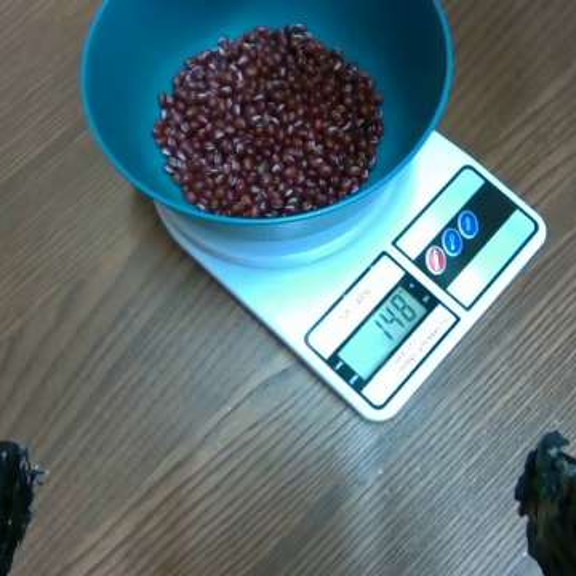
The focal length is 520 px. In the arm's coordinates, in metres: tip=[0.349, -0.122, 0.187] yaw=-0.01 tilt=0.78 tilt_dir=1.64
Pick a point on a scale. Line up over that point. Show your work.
Scale: at (493, 253)
Where the gripper would land: (307, 465)
Error right in the image ≈ 0.105 m
Error up in the image ≈ 0.113 m
Image right, in the arm's axes = (cos(yaw), sin(yaw)) = (cos(-0.01), sin(-0.01)) = (1.000, -0.010)
Image up, in the arm's axes = (-sin(yaw), cos(yaw)) = (0.010, 1.000)
Move = error right * image right + error up * image up = 0.105 * (1.000, -0.010) + 0.113 * (0.010, 1.000) = (0.106, 0.112) m
Goal = tip + move = (0.349, -0.122) + (0.106, 0.112) = (0.455, -0.010) m
Length of the move = sqrt(0.106^2 + 0.112^2) = 0.154 m
Lined up to begin with (within 0.02 m)? 0.154 >= 0.02, so no
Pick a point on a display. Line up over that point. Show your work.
Display: at (394, 314)
Where the gripper would land: (307, 465)
Error right in the image ≈ 0.048 m
Error up in the image ≈ 0.077 m
Image right, in the arm's axes = (cos(yaw), sin(yaw)) = (cos(-0.01), sin(-0.01)) = (1.000, -0.010)
Image up, in the arm's axes = (-sin(yaw), cos(yaw)) = (0.010, 1.000)
Move = error right * image right + error up * image up = 0.048 * (1.000, -0.010) + 0.077 * (0.010, 1.000) = (0.049, 0.077) m
Goal = tip + move = (0.349, -0.122) + (0.049, 0.077) = (0.398, -0.045) m
Length of the move = sqrt(0.049^2 + 0.077^2) = 0.091 m
Lined up to begin with (within 0.02 m)? 0.091 >= 0.02, so no
